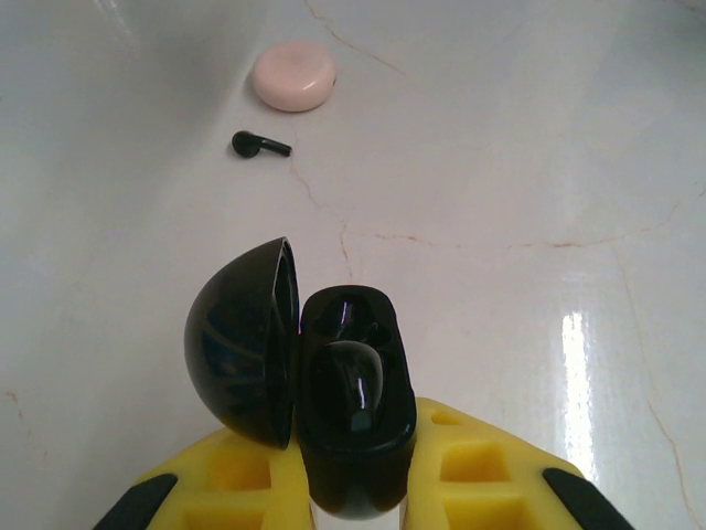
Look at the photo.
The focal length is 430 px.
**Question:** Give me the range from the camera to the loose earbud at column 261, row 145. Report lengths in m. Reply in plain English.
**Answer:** Looks like 0.237 m.

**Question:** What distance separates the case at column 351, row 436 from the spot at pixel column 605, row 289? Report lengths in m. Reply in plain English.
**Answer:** Straight line: 0.183 m.

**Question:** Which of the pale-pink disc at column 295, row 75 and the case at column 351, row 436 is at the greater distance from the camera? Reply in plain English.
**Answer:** The pale-pink disc.

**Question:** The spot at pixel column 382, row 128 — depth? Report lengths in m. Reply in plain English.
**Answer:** I'd estimate 0.253 m.

